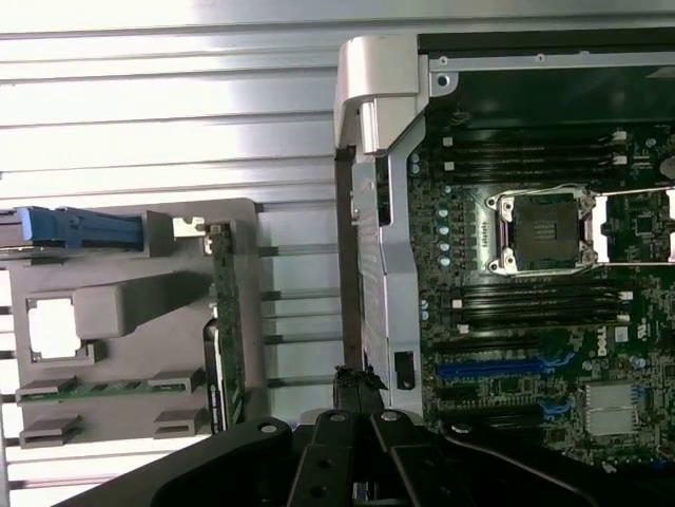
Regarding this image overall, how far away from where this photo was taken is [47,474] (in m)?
0.38

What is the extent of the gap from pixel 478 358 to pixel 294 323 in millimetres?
165

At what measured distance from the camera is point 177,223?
0.811 feet

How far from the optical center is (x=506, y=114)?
31.7 cm

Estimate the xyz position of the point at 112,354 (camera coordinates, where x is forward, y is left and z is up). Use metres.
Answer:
(0.366, 0.199, -0.085)

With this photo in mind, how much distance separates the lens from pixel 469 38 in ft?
0.68

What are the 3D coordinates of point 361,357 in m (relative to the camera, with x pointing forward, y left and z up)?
(0.363, -0.021, -0.087)

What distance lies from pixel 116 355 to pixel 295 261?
0.589ft

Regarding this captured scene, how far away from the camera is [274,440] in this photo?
0.315 ft

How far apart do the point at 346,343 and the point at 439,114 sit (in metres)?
0.20

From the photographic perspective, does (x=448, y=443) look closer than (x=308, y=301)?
Yes

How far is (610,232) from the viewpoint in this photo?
0.36 meters

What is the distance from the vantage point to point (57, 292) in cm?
35.3

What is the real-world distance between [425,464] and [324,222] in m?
0.30

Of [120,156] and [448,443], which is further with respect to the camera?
[120,156]

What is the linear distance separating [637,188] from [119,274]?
1.520 ft

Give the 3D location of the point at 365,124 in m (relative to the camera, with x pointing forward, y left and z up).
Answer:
(0.215, -0.015, 0.070)

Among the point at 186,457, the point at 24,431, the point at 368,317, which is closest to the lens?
the point at 186,457

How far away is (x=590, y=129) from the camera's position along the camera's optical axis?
35.5cm

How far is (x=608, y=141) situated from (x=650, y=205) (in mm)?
71

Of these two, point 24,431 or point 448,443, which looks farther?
point 24,431

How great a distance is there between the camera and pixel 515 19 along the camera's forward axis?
1.211ft

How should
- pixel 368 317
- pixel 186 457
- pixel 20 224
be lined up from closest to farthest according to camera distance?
1. pixel 186 457
2. pixel 20 224
3. pixel 368 317
